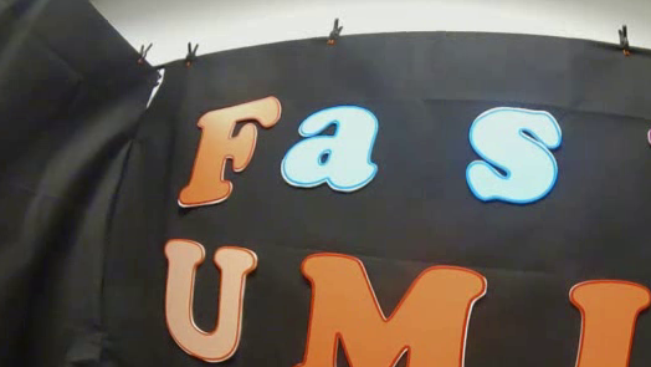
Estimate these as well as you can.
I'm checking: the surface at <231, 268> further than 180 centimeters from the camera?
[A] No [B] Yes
[A] No

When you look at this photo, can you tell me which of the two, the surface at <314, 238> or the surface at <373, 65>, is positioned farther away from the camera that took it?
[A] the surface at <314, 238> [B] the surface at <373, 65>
[B] the surface at <373, 65>

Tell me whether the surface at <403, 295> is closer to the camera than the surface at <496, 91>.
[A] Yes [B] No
[A] Yes

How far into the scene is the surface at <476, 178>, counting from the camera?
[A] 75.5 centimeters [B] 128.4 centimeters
[A] 75.5 centimeters

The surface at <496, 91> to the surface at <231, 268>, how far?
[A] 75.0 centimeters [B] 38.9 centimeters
[A] 75.0 centimeters

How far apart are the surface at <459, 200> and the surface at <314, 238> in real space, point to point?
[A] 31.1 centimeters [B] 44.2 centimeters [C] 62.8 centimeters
[A] 31.1 centimeters

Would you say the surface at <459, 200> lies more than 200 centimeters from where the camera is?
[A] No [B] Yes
[A] No

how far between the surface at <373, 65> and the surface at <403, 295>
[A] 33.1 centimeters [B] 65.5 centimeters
[B] 65.5 centimeters

